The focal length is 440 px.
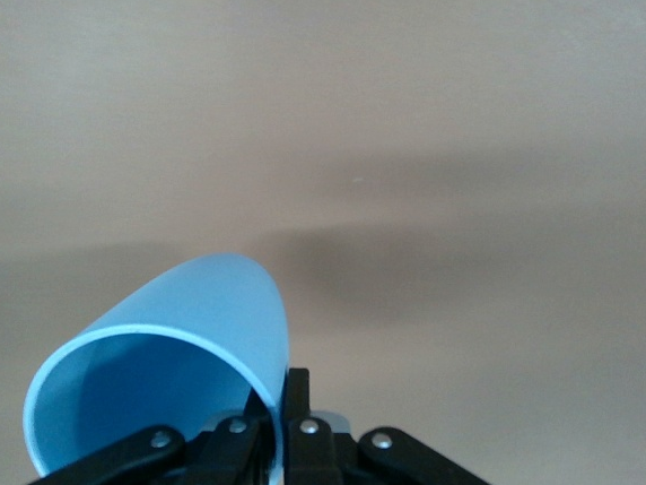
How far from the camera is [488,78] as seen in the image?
305mm

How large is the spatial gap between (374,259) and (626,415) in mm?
295

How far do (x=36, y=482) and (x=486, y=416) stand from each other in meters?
0.387

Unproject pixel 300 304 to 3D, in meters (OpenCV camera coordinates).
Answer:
(-0.018, 0.049, 0.350)

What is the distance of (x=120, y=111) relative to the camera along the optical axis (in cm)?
29.2

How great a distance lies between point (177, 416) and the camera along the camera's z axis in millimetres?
177

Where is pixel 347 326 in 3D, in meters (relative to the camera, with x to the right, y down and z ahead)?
(0.020, 0.068, 0.360)

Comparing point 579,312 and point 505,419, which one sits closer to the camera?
point 579,312

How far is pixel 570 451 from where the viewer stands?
424 millimetres

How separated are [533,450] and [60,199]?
46.5cm

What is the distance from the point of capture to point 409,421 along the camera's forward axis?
0.396 metres

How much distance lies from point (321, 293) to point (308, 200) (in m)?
0.076

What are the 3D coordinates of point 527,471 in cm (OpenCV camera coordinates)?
(19.9, 22.3, 42.8)

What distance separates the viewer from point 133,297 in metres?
0.142

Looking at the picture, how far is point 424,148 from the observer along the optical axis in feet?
1.041

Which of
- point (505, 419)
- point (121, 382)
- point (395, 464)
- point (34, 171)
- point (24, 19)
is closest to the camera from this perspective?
point (395, 464)

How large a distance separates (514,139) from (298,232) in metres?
0.173

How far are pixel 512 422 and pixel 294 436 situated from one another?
0.364 m

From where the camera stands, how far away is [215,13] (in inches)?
10.93

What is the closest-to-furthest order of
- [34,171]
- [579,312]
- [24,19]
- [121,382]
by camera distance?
[121,382] < [24,19] < [34,171] < [579,312]

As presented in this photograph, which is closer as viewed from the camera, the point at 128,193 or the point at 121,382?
the point at 121,382

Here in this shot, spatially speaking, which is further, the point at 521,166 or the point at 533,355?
the point at 533,355

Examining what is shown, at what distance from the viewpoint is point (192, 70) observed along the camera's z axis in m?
0.288
